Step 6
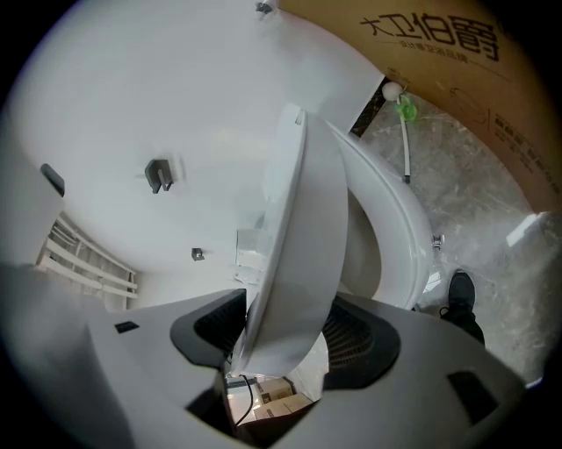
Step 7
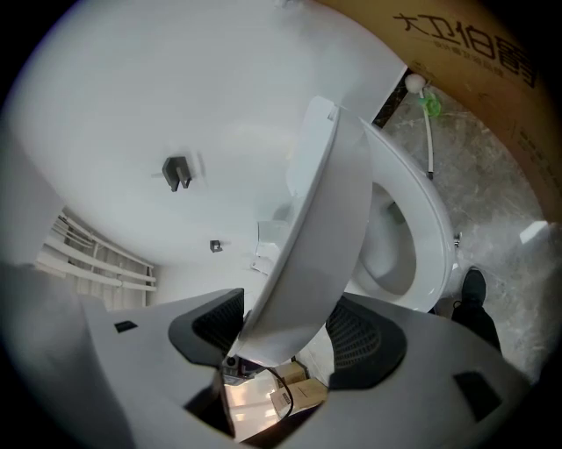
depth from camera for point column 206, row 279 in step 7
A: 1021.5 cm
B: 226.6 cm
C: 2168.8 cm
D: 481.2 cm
B
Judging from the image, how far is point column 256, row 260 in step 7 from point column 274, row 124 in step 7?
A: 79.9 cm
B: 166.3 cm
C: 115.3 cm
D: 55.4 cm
B
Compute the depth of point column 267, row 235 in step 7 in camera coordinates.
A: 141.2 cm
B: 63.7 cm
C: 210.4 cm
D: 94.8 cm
D
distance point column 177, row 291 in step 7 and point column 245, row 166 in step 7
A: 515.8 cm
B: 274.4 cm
B
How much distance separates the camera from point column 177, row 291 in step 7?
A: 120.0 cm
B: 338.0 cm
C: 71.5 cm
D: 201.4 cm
D
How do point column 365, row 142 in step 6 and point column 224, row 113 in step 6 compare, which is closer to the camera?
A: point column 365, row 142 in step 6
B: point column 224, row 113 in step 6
B
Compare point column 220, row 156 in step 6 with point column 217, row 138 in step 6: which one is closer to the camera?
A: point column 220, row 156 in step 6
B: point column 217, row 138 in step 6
B
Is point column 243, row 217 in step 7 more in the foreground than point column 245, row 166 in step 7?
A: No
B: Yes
A
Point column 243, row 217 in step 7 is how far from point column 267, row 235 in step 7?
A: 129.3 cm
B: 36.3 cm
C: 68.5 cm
B
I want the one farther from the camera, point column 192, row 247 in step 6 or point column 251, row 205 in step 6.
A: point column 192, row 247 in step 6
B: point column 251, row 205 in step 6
A
